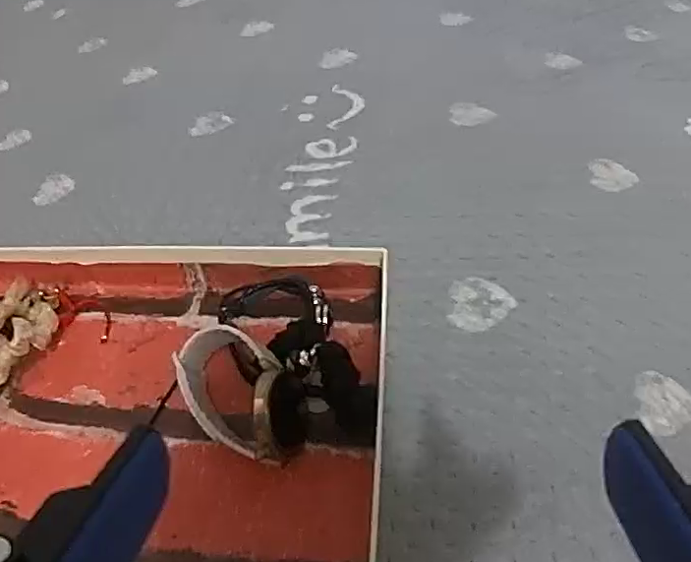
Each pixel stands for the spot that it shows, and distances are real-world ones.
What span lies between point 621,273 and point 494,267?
0.269 feet

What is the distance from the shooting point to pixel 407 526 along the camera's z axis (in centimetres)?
26.1

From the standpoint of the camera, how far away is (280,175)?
44.9 centimetres

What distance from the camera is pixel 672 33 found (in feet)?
1.938

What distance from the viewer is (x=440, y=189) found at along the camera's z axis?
422mm

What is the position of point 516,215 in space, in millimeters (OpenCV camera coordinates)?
(115, -44, 396)

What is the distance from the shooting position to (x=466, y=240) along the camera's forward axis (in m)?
0.384

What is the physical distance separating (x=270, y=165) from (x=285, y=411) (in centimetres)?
23.6

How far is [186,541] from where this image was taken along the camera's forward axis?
26.3 centimetres

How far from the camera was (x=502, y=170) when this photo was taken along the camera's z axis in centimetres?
43.1

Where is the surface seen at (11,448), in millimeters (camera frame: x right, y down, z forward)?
(-193, 97, 302)

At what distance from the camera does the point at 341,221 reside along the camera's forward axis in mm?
406

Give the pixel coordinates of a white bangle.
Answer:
(210, 391)

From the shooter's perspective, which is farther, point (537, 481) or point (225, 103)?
point (225, 103)

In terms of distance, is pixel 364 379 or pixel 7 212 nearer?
pixel 364 379

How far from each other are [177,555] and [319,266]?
179 millimetres

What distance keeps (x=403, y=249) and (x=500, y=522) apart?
18.6cm

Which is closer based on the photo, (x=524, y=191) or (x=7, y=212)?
(x=524, y=191)
